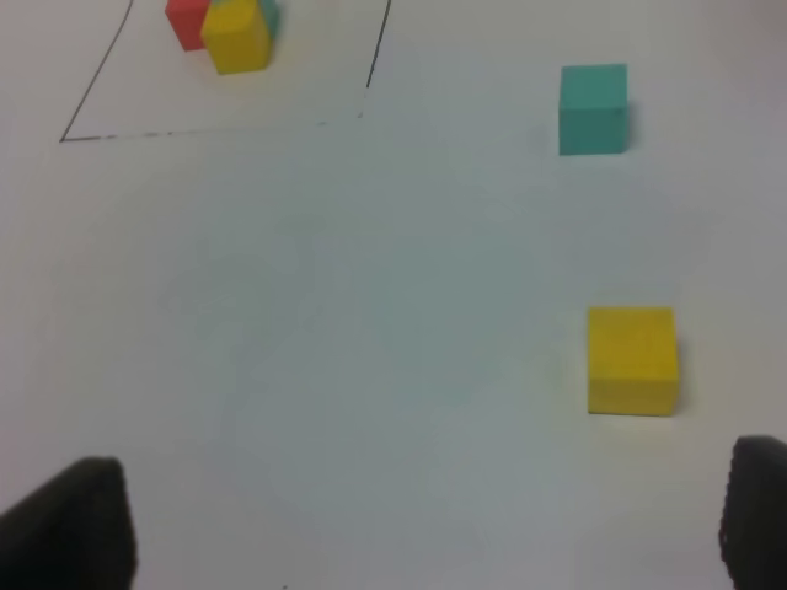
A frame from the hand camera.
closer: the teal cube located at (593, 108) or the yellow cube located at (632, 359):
the yellow cube
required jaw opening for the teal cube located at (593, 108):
3.9 centimetres
